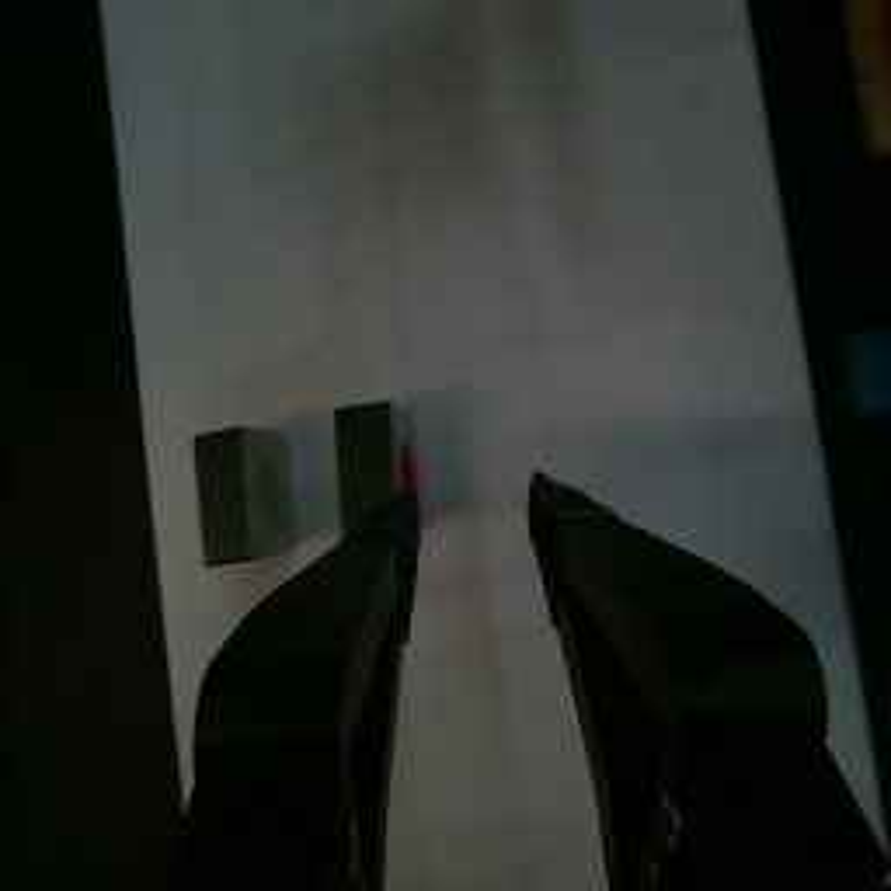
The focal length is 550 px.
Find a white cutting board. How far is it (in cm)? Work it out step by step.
Location: (527, 210)
Edge pixels: (151, 466), (808, 398)
Apparent size = sqrt((808 - 151)**2 + (466 - 398)**2) = 661 px
Physical size ~ 27.7 cm
Depth = focal length * physical size / apparent size = 550 * 27.7 / 661 = 23.0 cm
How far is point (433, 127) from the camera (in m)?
0.23
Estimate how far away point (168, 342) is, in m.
0.25
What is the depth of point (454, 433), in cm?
22.6
